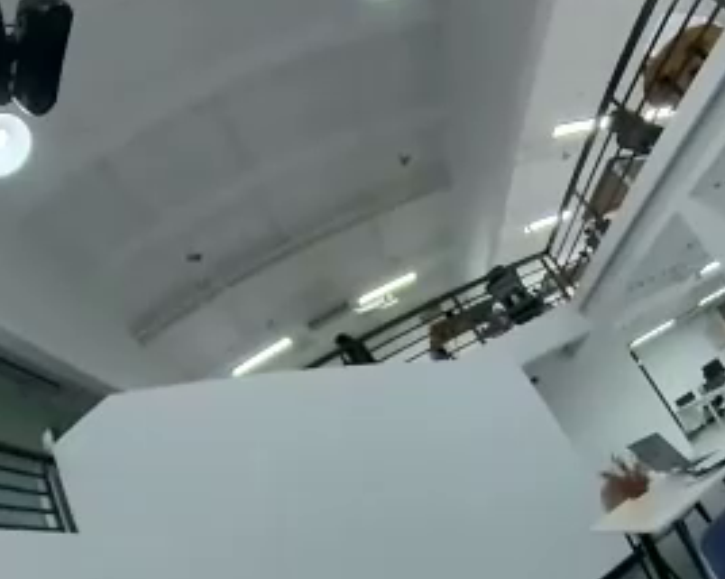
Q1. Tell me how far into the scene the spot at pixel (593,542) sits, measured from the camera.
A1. 2.377m

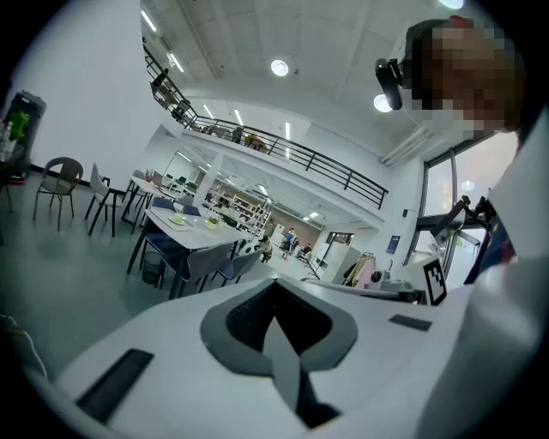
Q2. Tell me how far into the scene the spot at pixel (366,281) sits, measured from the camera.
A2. 2.225m

